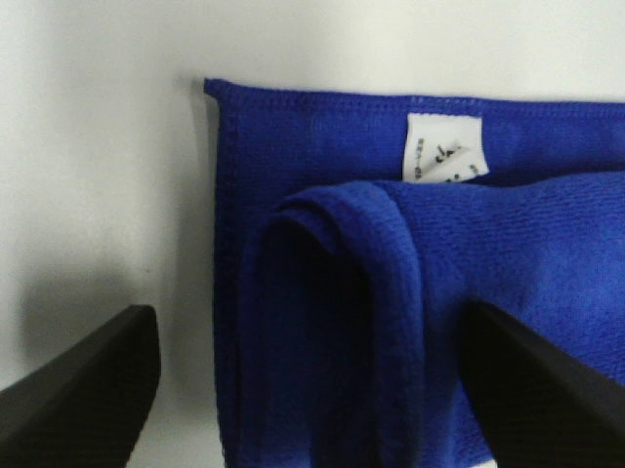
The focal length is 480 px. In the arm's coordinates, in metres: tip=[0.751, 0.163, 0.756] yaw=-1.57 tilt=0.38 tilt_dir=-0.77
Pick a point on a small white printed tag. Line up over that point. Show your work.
Small white printed tag: pixel (444, 148)
Going straight down, the gripper lands at: (310, 339)
Error right in the image ≈ 0.046 m
Error up in the image ≈ 0.050 m
Image right, in the arm's axes = (cos(yaw), sin(yaw)) = (cos(-1.57), sin(-1.57)) = (0.001, -1.000)
Image up, in the arm's axes = (-sin(yaw), cos(yaw)) = (1.000, 0.001)
Move = error right × image right + error up × image up = 0.046 × (0.001, -1.000) + 0.050 × (1.000, 0.001) = (0.050, -0.046) m
Target = tip + move = (0.751, 0.163) + (0.050, -0.046) = (0.801, 0.117) m
Distance to move = √(0.050² + (-0.046)²) = 0.068 m
Lined up already (within 0.02 m)? 0.068 ≥ 0.02, so no
